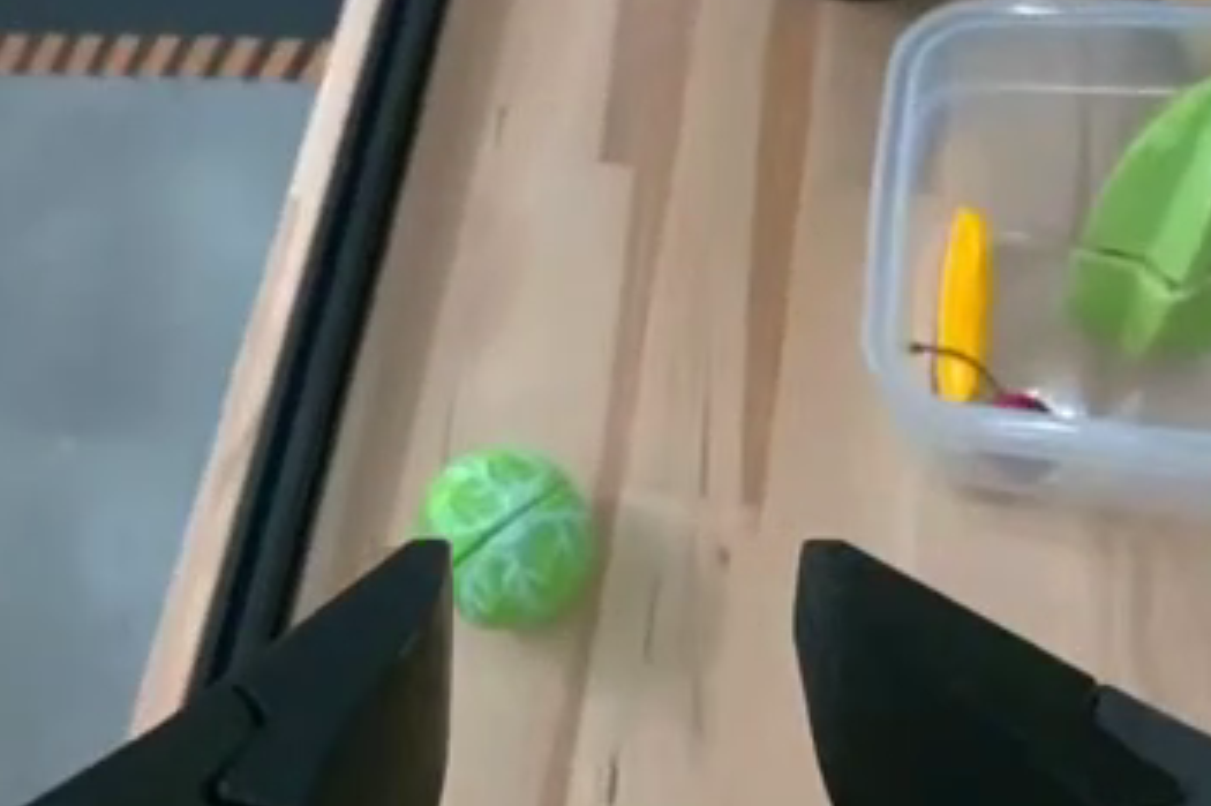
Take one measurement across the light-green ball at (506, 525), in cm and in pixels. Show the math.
True span ~ 5.2 cm
Edges: (471, 454), (554, 621)
Apparent span = sqrt((554 - 471)**2 + (621 - 454)**2) = 186 px
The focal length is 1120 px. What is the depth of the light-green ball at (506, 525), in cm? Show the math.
Depth = focal length * true span / apparent span = 1120 * 5.2 / 186 = 31.3 cm
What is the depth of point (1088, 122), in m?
0.35
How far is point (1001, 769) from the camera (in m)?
0.07
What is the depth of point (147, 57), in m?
1.65
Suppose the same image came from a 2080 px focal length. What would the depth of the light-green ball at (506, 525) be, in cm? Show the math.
Depth = focal length * true span / apparent span = 2080 * 5.2 / 186 = 58.2 cm
